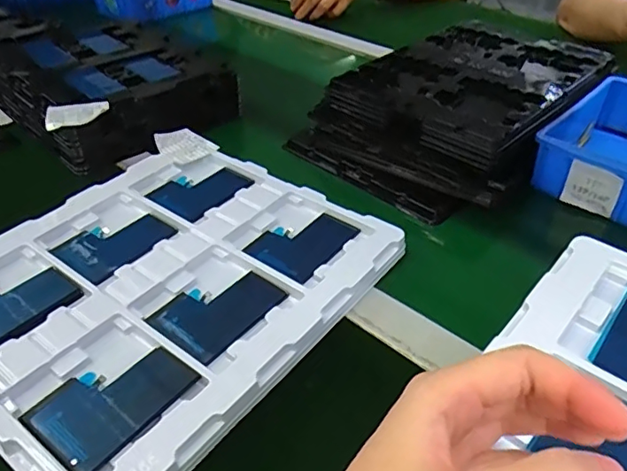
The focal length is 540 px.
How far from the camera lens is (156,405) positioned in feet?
1.17

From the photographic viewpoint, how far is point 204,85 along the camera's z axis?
67.3 centimetres

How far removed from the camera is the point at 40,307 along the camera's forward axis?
0.43 metres

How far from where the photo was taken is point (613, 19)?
83.0 centimetres

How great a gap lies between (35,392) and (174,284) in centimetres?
12.7

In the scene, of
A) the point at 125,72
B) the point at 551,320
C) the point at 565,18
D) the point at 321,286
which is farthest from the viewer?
the point at 565,18

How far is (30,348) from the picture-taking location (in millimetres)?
395

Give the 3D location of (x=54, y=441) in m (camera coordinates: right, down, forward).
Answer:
(-0.160, 0.128, 0.336)

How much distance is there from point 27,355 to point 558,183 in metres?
0.51

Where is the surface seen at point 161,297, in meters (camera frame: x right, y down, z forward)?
(-0.123, 0.051, 0.439)

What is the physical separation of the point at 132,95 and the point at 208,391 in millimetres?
401

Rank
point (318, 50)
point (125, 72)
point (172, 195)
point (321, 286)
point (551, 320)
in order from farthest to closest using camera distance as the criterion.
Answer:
point (318, 50) → point (125, 72) → point (172, 195) → point (321, 286) → point (551, 320)

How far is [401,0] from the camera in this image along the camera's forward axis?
1110 millimetres

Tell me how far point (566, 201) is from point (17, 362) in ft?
1.69

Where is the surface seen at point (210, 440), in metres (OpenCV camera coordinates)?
(-0.066, 0.131, 0.346)

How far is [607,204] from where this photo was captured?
1.745 feet

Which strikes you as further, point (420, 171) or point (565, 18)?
point (565, 18)

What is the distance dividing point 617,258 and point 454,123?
0.23m

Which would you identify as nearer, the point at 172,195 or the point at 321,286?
the point at 321,286

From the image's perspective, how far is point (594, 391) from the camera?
18.5cm

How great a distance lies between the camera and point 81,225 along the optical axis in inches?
20.25

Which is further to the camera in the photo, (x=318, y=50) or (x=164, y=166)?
(x=318, y=50)

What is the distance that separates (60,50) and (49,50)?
16mm
